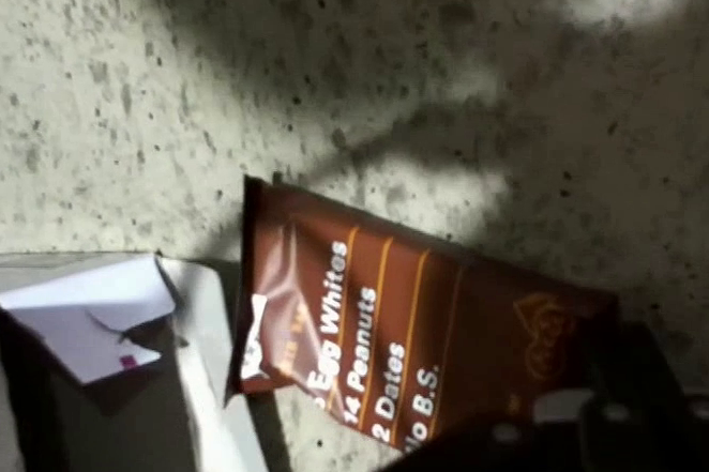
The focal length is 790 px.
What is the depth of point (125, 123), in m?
0.261
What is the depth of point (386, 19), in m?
0.195
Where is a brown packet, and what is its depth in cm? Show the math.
Pixel: (421, 333)
Edges: (367, 434), (434, 237)
Size in pixels = √((434 - 367)² + (434 - 237)²) = 208 px
Physical size ≈ 5.2 cm
Distance from the camera = focal length × physical size / size in pixels = 790 × 5.2 / 208 = 19.8 cm
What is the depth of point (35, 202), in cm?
30.4
